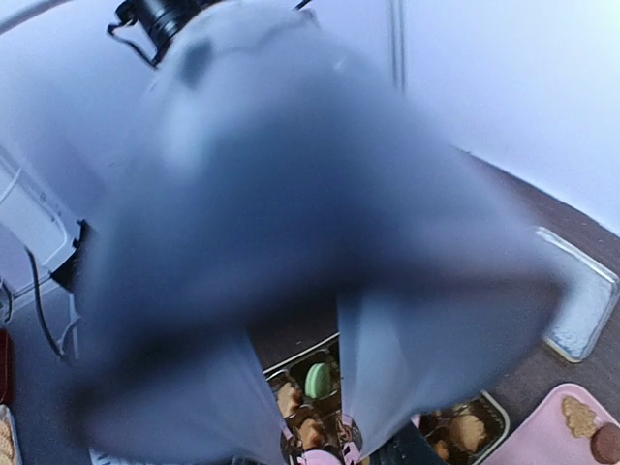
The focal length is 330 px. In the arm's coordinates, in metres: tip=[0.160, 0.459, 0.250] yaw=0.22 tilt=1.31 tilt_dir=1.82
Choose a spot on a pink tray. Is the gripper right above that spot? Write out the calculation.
Pink tray: at (543, 441)
Spot straight below the gripper: below the image
Gap right in the image ≈ 0.202 m
Gap up in the image ≈ 0.007 m
Image right, in the arm's axes = (cos(yaw), sin(yaw)) = (cos(0.22), sin(0.22)) = (0.976, 0.218)
Image up, in the arm's axes = (-sin(yaw), cos(yaw)) = (-0.218, 0.976)
Move = gap right × image right + gap up × image up = 0.202 × (0.976, 0.218) + 0.007 × (-0.218, 0.976) = (0.196, 0.051) m
Target = tip + move = (0.160, 0.459) + (0.196, 0.051) = (0.356, 0.510) m
Distance to move = √(0.196² + 0.051²) = 0.203 m
Lined up (within 0.02 m)? 0.203 ≥ 0.02, so no
